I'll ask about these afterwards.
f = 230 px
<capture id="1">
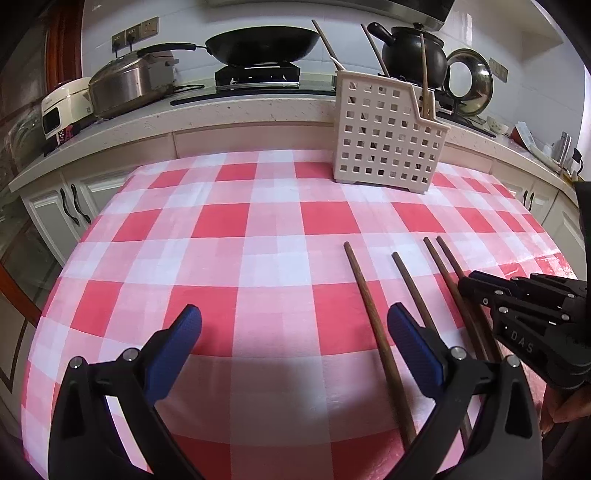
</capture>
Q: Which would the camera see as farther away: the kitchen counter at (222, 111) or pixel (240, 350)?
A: the kitchen counter at (222, 111)
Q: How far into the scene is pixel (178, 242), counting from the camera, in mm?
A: ~205 mm
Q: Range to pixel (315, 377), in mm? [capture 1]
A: ~121 mm
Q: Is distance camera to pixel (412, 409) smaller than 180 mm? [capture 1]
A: yes
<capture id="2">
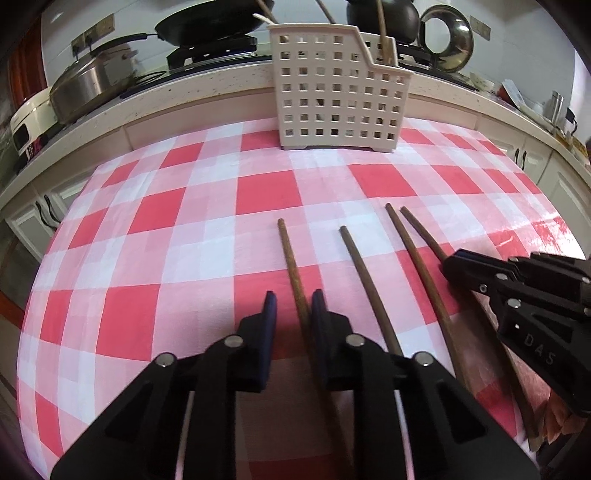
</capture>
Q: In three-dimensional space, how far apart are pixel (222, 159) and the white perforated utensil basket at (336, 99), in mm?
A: ~145 mm
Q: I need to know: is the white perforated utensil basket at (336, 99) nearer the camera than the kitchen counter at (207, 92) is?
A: yes
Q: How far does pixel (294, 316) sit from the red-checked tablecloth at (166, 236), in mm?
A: ~126 mm
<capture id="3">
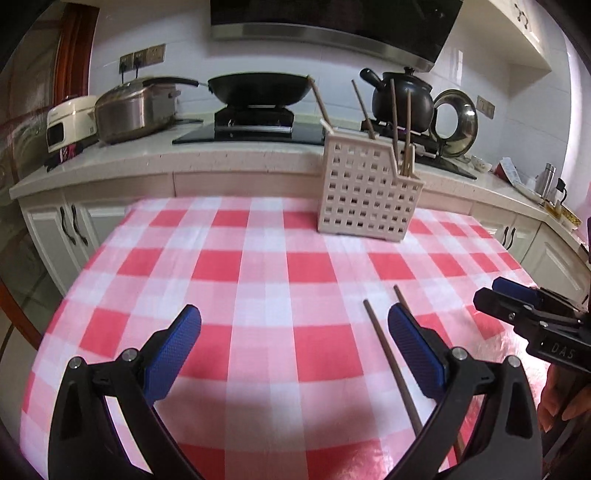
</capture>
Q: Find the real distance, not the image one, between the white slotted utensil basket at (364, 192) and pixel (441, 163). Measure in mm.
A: ~441 mm
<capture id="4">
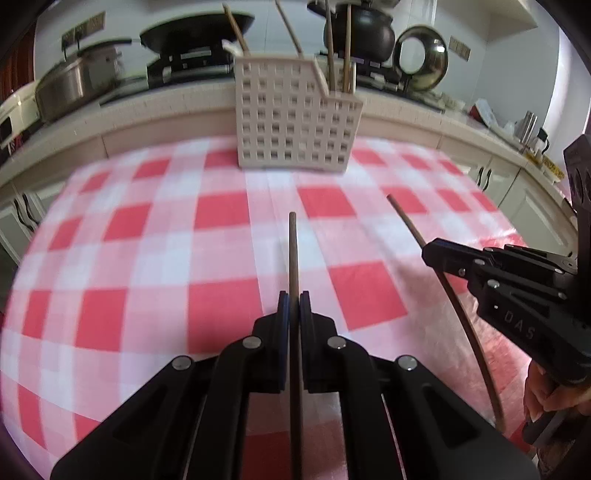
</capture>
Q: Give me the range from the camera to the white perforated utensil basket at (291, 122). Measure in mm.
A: ~232 mm
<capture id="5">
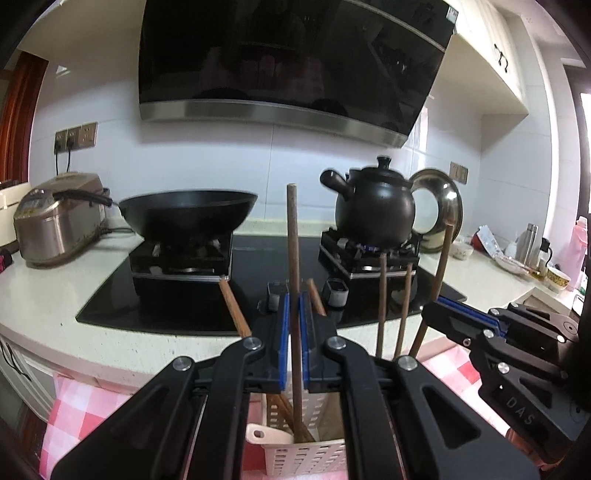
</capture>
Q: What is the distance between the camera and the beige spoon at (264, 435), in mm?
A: ~116 mm
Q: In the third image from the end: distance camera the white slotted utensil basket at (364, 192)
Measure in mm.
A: ~296 mm
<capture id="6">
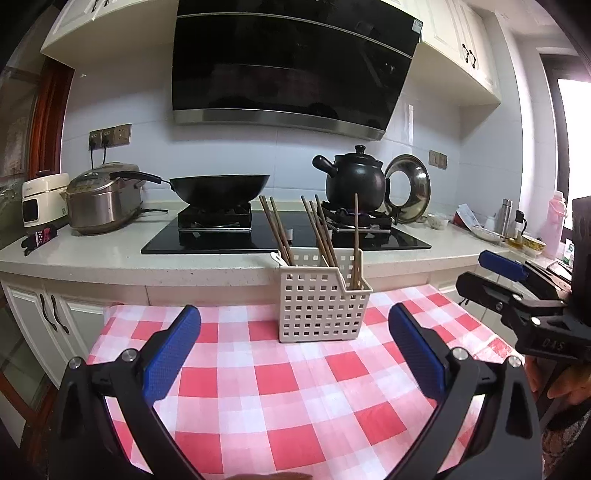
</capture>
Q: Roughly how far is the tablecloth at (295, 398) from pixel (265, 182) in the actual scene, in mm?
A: ~557 mm
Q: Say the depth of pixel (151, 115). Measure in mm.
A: ~731 mm
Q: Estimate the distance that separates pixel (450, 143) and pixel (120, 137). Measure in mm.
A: ~1830 mm
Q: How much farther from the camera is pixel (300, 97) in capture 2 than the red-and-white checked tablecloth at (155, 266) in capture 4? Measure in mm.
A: 30 mm
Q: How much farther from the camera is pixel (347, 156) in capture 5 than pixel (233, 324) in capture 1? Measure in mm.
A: 640 mm
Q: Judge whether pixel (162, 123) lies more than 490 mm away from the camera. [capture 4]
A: no
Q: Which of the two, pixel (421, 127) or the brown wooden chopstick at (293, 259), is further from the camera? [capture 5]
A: pixel (421, 127)
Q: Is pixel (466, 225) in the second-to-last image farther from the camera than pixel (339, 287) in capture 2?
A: yes
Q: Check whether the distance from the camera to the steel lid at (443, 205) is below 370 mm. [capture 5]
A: no
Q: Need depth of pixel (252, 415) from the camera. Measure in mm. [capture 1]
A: ~102 mm
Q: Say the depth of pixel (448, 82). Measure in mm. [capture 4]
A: ~781 mm
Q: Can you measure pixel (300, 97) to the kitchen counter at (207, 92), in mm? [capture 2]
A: ~162 mm
